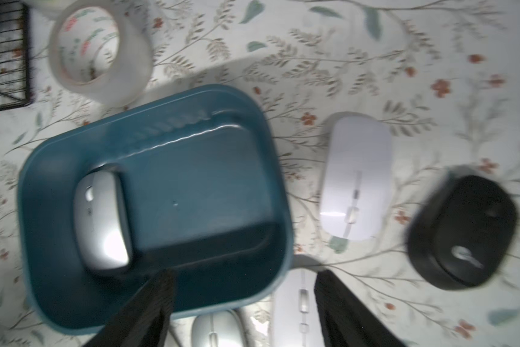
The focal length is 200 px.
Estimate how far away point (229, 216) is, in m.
0.223
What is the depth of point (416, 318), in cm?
19.3
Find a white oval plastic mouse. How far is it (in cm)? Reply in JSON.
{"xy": [354, 177], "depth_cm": 18.8}
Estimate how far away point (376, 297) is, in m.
0.200
